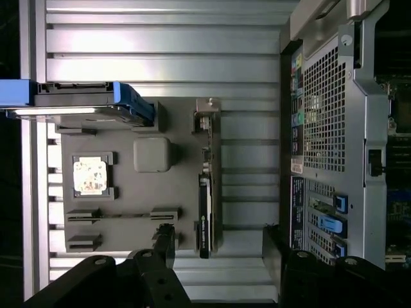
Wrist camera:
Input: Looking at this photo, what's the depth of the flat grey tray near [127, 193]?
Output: Roughly 34.6 cm.
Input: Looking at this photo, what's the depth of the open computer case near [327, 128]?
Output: Roughly 23.9 cm.
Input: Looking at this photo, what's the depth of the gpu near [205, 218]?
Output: Roughly 27.4 cm.
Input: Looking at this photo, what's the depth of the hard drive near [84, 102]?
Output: Roughly 19.6 cm.
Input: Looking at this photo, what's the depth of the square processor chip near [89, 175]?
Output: Roughly 33.0 cm.
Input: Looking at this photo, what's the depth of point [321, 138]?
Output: Roughly 25.1 cm.
